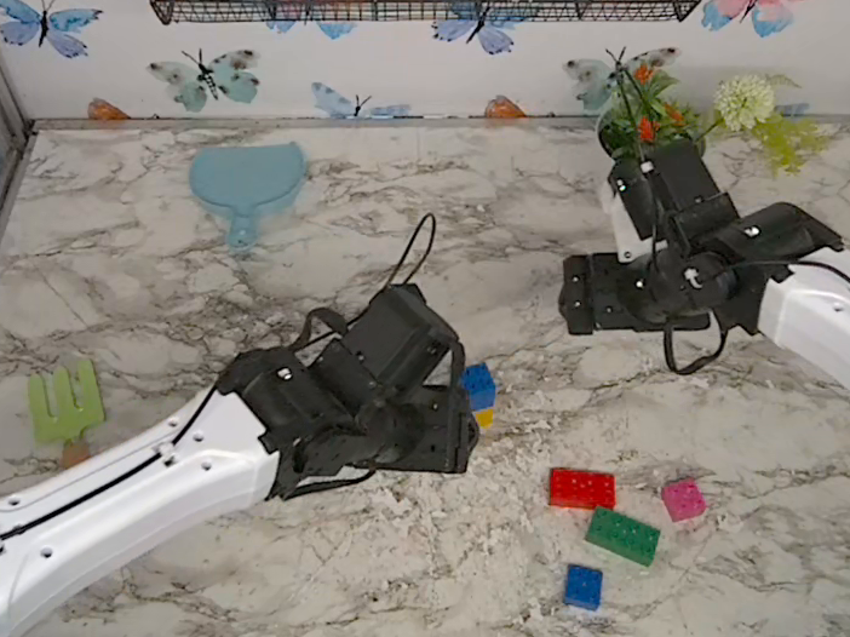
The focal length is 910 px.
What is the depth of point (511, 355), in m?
1.014
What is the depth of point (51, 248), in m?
1.105
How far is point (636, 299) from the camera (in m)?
0.734
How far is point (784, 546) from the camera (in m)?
0.878
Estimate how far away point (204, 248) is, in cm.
110.6
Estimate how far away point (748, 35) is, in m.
1.167
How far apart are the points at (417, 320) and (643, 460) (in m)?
0.451
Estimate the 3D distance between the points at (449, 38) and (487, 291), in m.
0.341
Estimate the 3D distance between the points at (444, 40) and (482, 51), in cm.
5.4
